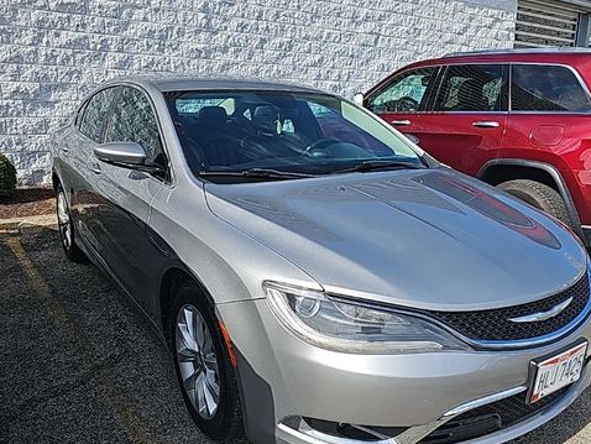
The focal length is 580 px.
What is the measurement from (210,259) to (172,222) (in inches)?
16.7

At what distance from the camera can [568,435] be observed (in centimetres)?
251

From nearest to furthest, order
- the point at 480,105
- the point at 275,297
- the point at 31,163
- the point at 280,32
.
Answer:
the point at 275,297 → the point at 480,105 → the point at 31,163 → the point at 280,32

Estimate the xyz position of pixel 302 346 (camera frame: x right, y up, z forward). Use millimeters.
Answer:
(24, -421, 1946)

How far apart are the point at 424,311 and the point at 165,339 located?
56.3 inches

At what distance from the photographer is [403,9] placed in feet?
32.3

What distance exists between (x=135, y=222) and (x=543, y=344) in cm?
204

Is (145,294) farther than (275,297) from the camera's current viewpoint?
Yes

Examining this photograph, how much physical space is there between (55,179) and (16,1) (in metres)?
2.88

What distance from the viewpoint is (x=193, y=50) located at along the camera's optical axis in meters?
7.92

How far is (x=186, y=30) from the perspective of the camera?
7.82 meters

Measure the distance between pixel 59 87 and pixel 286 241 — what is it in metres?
5.91

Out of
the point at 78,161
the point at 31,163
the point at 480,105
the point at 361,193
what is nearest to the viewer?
the point at 361,193

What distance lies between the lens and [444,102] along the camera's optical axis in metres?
5.29

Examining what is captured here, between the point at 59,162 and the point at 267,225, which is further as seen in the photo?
the point at 59,162

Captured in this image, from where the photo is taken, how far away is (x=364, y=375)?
6.16 feet

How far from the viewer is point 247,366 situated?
2.10 metres

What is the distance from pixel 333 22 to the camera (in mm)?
9083

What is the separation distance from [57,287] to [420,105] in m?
3.53

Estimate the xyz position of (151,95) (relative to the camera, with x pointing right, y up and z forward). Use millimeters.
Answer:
(-802, 704, 3329)

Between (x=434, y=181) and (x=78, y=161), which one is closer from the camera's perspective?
(x=434, y=181)

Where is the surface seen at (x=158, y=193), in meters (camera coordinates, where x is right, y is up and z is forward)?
(-0.66, 0.14, 2.88)

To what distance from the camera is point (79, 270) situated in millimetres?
4685
